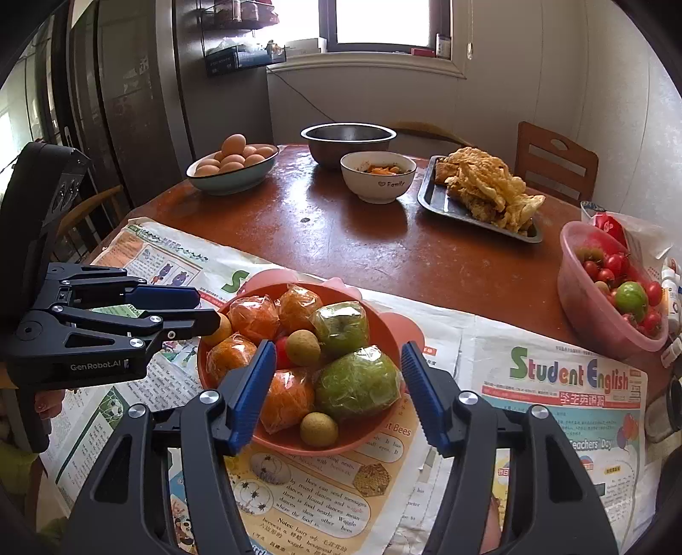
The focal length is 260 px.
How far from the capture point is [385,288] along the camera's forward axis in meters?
0.258

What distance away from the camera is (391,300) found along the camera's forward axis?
0.243m

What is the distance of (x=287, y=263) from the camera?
286mm

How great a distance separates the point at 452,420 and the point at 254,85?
1270 millimetres

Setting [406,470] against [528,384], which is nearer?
[406,470]

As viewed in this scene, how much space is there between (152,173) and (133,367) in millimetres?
987

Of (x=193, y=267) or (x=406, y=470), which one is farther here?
(x=193, y=267)

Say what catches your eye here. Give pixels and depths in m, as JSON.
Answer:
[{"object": "plastic-wrapped orange", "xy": [287, 399], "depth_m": 0.141}]

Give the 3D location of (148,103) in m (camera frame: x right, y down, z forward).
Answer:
(-0.611, -0.577, 0.525)

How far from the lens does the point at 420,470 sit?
5.35 inches

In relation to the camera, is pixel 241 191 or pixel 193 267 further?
pixel 241 191

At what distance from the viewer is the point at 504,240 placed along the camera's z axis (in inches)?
12.53

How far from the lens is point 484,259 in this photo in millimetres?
288

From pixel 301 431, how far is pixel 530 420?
124 mm

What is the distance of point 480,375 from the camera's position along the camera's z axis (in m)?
0.181

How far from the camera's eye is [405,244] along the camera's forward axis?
1.011 feet

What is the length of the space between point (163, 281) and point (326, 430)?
25.7 centimetres

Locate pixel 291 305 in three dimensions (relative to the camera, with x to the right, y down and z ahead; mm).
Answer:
(-35, 18, 197)
